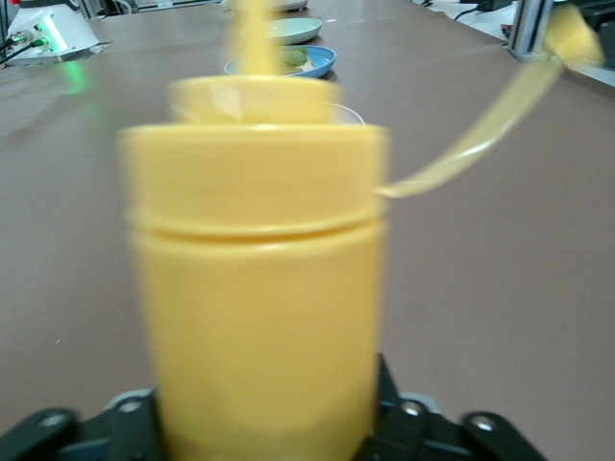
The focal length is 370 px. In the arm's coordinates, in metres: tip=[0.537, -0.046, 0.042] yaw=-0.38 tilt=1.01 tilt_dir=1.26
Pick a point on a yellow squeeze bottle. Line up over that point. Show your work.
Yellow squeeze bottle: pixel (257, 210)
Going straight down, the gripper lands at: (285, 367)
Error right in the picture ≈ 0.008 m, ignoring height (the point only appears left of the landing spot because of the viewpoint)
Error up in the picture ≈ -0.014 m, ignoring height (the point only appears above the landing spot because of the viewpoint)
Picture right, in the arm's axes = (cos(yaw), sin(yaw)) = (cos(-0.38), sin(-0.38)) = (0.929, -0.371)
Picture up, in the arm's axes = (-sin(yaw), cos(yaw)) = (0.371, 0.929)
Move = error right × picture right + error up × picture up = 0.008 × (0.929, -0.371) + (-0.014) × (0.371, 0.929) = (0.002, -0.016) m
New position = tip + move = (0.537, -0.046) + (0.002, -0.016) = (0.539, -0.062) m
Distance to move = √(0.002² + (-0.016)²) = 0.016 m
Lined up to begin with (within 0.02 m)? 0.016 < 0.02, so yes
